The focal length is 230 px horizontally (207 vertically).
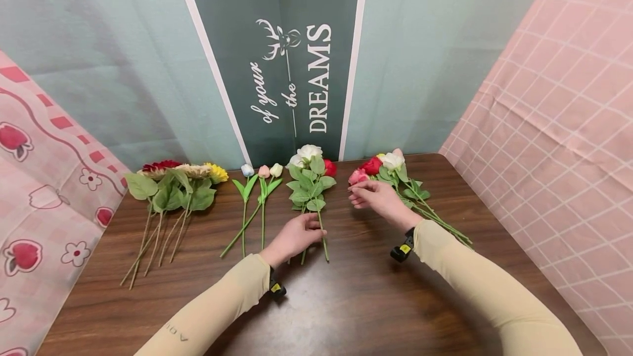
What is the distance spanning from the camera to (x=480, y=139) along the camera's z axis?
0.618m

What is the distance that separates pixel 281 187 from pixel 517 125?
59.7cm

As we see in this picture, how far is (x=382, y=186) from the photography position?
48.9cm

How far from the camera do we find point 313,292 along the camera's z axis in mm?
474

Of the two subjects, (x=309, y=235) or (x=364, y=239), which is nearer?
(x=309, y=235)

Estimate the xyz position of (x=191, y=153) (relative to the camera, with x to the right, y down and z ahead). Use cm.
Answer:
(-34.5, -8.0, 65.4)

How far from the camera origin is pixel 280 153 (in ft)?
2.259

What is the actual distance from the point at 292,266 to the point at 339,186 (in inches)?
11.53

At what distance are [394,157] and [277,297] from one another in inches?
20.08

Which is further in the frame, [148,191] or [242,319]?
[148,191]

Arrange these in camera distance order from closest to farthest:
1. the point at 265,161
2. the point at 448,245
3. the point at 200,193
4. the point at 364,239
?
the point at 448,245
the point at 364,239
the point at 200,193
the point at 265,161

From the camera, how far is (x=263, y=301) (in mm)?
446

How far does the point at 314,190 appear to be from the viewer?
1.974 ft

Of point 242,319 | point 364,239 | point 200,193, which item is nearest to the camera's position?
point 242,319

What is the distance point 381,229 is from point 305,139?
1.139 feet

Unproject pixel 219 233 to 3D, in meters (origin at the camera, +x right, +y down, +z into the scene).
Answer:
(-0.229, 0.152, 0.566)

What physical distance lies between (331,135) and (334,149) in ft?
0.221

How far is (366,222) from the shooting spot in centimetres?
58.6

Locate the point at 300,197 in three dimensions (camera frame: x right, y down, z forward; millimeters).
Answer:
(-29, 56, 588)

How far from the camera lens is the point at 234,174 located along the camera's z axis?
702mm

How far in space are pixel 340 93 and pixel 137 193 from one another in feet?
1.994

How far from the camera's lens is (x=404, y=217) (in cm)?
43.3

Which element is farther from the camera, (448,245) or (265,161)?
(265,161)
